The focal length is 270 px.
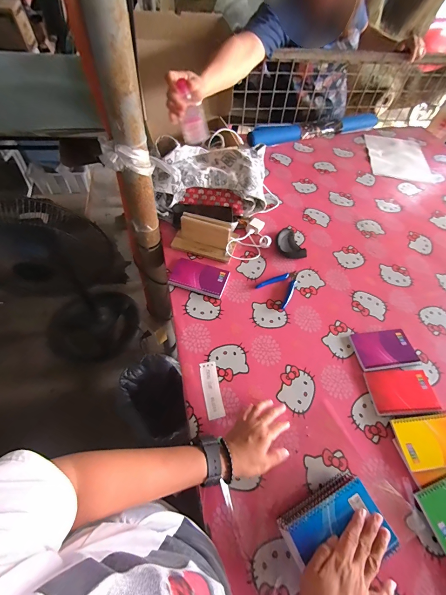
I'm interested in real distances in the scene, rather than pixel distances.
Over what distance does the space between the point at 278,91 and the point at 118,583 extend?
130.3cm

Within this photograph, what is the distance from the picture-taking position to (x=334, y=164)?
38.40 inches

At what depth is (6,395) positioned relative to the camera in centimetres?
118.5

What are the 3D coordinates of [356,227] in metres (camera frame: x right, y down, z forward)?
(0.398, -0.209, 0.807)

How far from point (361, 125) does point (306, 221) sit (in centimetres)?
68.9

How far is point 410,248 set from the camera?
771 millimetres

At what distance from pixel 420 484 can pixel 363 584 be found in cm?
19.7

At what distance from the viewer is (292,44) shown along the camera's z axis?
90.5cm

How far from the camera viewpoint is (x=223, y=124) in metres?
0.99

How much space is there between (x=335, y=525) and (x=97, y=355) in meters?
1.30

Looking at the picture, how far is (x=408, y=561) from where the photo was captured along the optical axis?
403 millimetres

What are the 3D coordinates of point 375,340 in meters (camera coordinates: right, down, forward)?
(0.336, 0.095, 0.598)

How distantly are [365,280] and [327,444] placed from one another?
41.0cm

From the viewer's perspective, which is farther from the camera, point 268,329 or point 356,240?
point 356,240

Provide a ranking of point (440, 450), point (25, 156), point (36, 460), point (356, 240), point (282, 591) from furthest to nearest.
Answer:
point (25, 156) → point (356, 240) → point (440, 450) → point (282, 591) → point (36, 460)

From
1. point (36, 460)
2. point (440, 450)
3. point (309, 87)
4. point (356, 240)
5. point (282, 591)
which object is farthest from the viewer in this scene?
point (309, 87)

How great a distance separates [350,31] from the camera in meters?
0.94

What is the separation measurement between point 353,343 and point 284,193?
52.6cm

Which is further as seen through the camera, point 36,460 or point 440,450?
point 440,450

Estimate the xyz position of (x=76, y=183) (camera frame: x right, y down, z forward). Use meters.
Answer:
(-0.975, -0.758, 1.796)

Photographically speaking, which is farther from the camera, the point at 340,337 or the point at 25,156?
the point at 25,156

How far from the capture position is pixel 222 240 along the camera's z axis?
680mm

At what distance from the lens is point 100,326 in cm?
144.3
